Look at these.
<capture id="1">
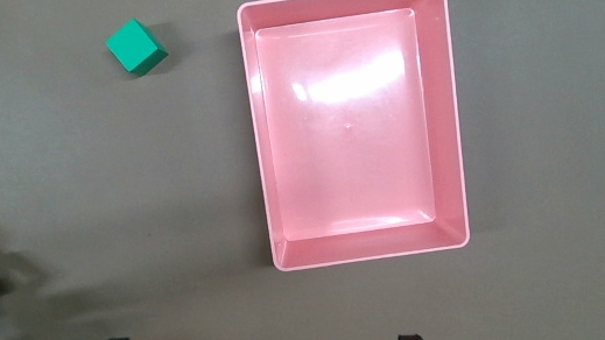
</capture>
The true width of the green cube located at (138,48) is 0.055 meters.
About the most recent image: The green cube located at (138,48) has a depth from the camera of 0.570 meters.
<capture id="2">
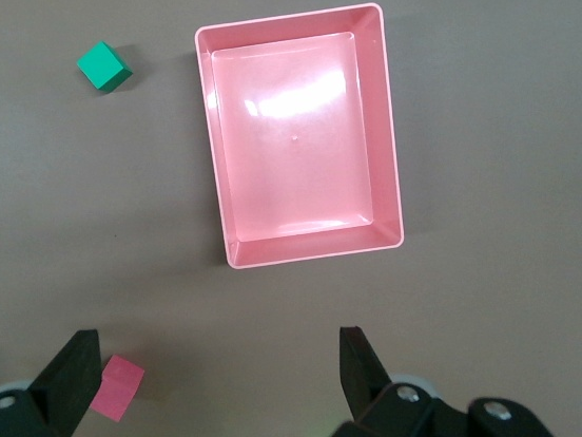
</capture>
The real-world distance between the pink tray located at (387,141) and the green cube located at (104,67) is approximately 0.407 meters.
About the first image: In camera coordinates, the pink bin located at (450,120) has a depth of 0.548 meters.
